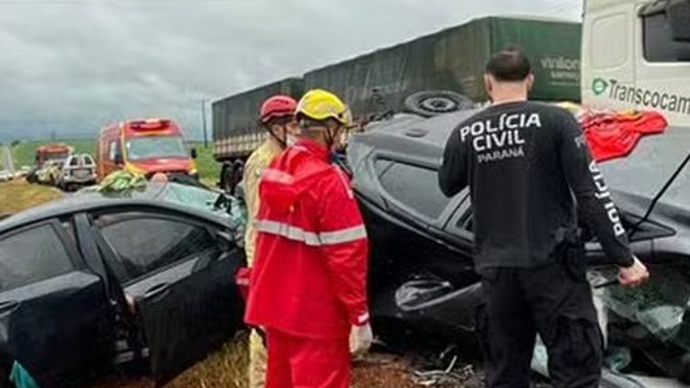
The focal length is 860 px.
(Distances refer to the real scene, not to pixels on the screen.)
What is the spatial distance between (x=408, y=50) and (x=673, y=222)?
9191 millimetres

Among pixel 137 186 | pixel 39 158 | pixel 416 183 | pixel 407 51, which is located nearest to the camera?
pixel 416 183

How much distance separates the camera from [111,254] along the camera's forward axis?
5.61 m

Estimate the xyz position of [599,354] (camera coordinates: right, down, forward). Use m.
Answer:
(0.87, 0.55, 2.96)

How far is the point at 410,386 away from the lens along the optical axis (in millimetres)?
4629

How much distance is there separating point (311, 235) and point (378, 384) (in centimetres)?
181

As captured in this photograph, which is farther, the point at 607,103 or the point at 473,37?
the point at 473,37

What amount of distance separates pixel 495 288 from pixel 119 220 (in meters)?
3.41

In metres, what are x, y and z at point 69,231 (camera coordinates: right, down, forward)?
(-1.84, 0.25, 5.71)

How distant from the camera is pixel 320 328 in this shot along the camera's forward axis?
10.2ft

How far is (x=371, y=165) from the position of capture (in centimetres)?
573

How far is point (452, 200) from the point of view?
5105 millimetres

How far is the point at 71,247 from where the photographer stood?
5.65m

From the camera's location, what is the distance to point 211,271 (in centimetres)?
546

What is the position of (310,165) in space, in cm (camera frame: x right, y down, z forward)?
(-13, -10, 314)

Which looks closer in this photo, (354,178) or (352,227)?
(352,227)

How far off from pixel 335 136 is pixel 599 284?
6.41ft

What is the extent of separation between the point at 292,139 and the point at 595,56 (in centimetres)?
576

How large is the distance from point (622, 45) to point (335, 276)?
5.83m

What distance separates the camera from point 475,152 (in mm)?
3118

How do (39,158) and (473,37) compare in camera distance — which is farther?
(39,158)

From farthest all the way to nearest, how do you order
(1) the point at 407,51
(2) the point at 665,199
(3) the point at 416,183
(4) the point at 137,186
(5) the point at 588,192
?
(1) the point at 407,51
(4) the point at 137,186
(3) the point at 416,183
(2) the point at 665,199
(5) the point at 588,192

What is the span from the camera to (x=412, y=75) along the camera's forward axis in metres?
13.1
